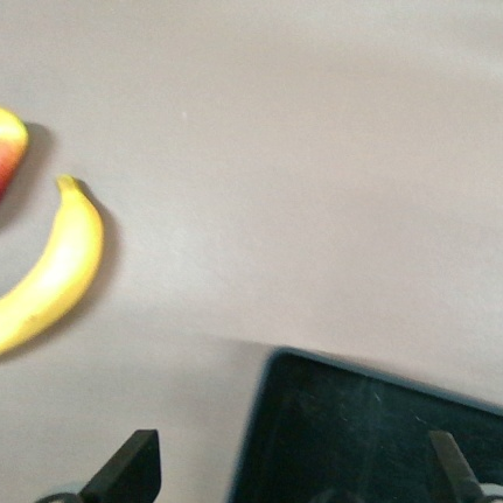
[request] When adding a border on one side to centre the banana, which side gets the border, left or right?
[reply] Left
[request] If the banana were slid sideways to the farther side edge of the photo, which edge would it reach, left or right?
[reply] Right
